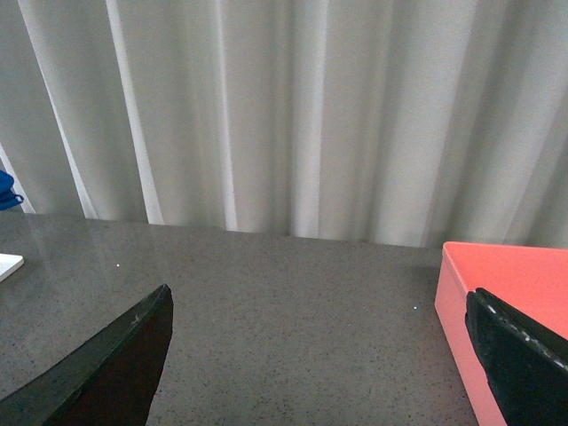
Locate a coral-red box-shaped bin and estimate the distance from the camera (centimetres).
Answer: x=511, y=284, 51.0 cm
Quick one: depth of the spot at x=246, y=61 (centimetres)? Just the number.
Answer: 54.7
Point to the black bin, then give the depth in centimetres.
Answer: no black bin in this image
